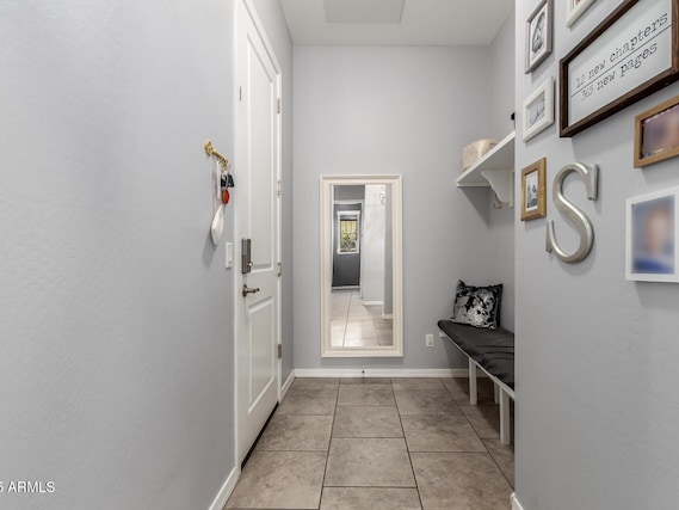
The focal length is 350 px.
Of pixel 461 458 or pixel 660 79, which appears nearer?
pixel 660 79

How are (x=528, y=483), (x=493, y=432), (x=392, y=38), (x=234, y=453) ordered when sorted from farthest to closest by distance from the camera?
(x=392, y=38), (x=493, y=432), (x=234, y=453), (x=528, y=483)

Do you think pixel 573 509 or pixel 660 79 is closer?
pixel 660 79

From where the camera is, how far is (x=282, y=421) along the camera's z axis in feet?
7.54

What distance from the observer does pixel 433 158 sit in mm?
3078

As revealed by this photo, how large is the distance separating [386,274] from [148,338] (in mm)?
2367

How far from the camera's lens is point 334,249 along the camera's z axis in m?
3.15

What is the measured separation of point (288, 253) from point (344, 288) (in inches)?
24.3

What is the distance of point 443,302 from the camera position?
308cm

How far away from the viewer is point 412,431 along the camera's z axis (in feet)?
6.97

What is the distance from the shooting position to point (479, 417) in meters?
2.30

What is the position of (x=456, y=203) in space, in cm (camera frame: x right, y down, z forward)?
(104, -45, 307)

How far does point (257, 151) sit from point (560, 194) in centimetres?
159

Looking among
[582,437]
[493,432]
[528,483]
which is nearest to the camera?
[582,437]

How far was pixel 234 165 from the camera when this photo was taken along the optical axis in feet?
5.61

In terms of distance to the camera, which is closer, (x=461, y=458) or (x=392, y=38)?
(x=461, y=458)

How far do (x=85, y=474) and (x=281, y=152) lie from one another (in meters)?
2.23

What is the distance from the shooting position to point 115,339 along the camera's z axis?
2.90ft

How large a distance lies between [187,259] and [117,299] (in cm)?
39

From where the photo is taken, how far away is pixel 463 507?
1.49 meters

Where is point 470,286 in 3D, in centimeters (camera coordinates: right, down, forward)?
(115, 27, 303)

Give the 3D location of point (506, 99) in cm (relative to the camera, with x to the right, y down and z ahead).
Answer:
(131, -121, 270)

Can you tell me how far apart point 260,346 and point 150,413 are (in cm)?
112
